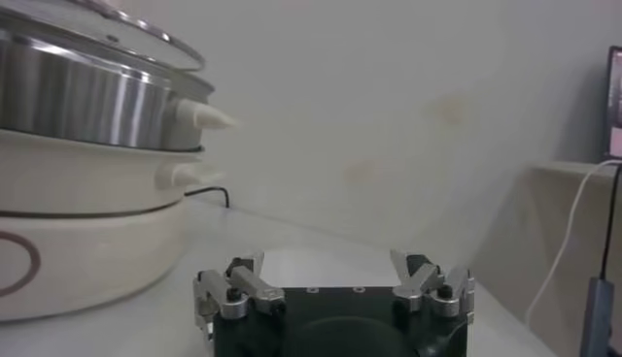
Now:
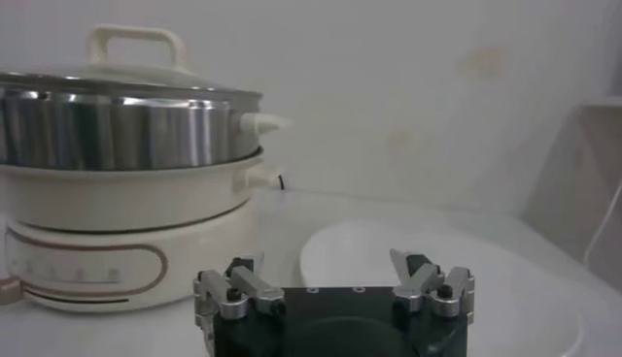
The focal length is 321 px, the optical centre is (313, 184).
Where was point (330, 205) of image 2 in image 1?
[276, 231]
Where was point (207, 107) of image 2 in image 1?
[143, 79]
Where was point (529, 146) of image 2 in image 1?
[478, 202]
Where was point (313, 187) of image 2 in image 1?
[261, 211]
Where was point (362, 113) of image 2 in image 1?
[323, 142]
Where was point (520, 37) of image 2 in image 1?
[480, 98]
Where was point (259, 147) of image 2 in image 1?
[199, 147]
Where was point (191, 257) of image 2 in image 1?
[83, 258]
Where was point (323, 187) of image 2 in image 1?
[271, 213]
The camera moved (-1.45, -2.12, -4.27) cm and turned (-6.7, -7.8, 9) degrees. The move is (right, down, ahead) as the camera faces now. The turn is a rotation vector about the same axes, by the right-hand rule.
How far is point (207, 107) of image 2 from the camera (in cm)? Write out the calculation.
Same point in image 1: (143, 79)
Lens distortion: small
With the camera's turn undone = (143, 79) rotated by (6.7, 7.8, -9) degrees = (173, 68)
Shift in y = 68 - 107 = -39 px
Pixels from centre = 68 - 184 = -116 px
Depth = (focal length · move down - pixels from centre · move ahead) / shift = (321 · (-2.12) - (-116) · (-4.27)) / (-39) = (-680.52 - 495.32) / (-39) = -1175.84 / (-39) = 30.1 cm
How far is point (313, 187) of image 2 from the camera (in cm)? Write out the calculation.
Same point in image 1: (261, 211)
Lens distortion: small
With the camera's turn undone = (261, 211) rotated by (6.7, 7.8, -9) degrees = (307, 178)
Shift in y = 178 - 187 = -9 px, too small to triangulate
Depth ≈ 77.0 cm
